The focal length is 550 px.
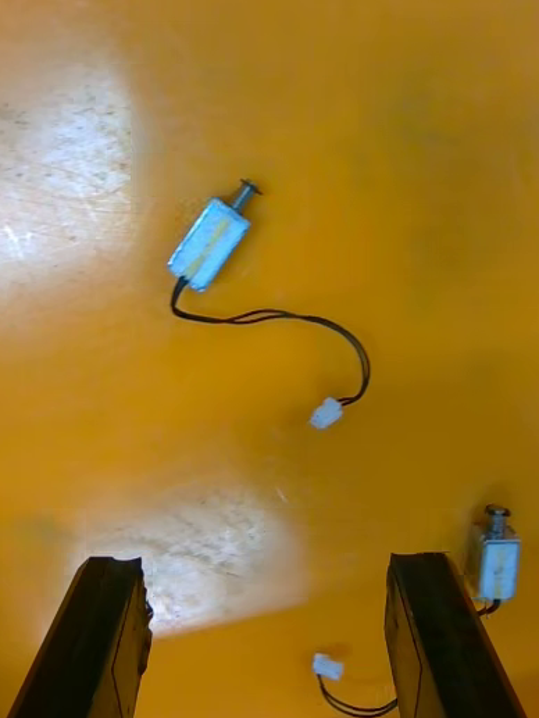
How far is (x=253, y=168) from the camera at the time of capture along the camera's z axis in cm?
13.4

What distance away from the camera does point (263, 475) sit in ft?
0.528

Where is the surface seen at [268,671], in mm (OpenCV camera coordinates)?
(0, 101, 184)

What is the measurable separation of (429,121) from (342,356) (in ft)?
0.212

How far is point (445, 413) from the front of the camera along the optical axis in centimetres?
15.7

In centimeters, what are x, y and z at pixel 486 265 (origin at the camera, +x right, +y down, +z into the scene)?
(5.8, -2.5, 14.4)

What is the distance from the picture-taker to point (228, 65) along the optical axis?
4.95 inches

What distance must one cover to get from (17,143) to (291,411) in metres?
0.099

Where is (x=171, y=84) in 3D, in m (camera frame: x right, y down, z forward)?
(-0.024, -0.066, 0.126)

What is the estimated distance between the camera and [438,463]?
16.2cm

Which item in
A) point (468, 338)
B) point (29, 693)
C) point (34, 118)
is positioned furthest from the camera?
point (468, 338)

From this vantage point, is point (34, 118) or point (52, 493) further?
point (52, 493)

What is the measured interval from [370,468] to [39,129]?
127 millimetres

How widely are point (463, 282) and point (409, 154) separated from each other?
3.7 cm

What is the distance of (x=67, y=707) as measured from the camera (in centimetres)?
7.4

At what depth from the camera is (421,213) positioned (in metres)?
0.139

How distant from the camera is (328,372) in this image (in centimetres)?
15.2

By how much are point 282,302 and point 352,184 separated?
0.035 meters

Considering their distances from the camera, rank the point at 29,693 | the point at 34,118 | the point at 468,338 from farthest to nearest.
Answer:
1. the point at 468,338
2. the point at 34,118
3. the point at 29,693

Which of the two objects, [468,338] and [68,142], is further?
[468,338]

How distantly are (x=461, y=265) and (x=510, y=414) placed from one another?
0.154ft

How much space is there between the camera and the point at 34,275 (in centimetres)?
14.0

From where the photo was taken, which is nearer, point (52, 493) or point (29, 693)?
point (29, 693)
